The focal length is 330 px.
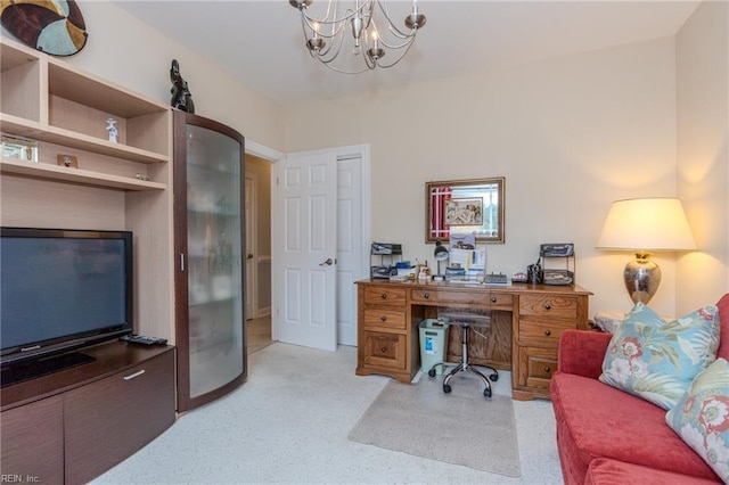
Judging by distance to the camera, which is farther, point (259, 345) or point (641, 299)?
point (259, 345)

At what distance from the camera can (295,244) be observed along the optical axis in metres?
3.64

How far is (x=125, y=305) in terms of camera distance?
204cm

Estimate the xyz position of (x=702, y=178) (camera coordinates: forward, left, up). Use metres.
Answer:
(2.17, -2.20, 0.42)

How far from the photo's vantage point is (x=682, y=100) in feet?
7.88

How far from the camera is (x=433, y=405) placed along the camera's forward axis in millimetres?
2297

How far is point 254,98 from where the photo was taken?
340 cm

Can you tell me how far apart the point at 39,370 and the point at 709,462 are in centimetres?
267

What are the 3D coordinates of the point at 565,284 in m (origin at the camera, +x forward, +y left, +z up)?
(2.56, -1.54, -0.32)

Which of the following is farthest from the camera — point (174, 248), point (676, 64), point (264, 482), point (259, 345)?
point (259, 345)

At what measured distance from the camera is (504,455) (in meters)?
1.77

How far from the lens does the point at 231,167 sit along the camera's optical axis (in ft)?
8.29

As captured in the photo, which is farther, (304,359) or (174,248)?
(304,359)

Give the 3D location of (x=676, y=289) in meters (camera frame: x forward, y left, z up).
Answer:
(2.51, -2.35, -0.36)

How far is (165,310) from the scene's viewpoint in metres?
2.10

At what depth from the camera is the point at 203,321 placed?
2322 millimetres

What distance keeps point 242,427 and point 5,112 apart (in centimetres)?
209

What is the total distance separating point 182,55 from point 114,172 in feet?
3.75

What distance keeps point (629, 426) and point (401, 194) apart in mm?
2452

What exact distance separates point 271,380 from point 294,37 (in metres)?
2.68

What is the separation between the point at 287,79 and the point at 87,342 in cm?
261

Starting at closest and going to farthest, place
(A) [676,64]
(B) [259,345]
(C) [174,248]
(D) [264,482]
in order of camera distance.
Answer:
(D) [264,482], (C) [174,248], (A) [676,64], (B) [259,345]

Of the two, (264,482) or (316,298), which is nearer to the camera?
(264,482)
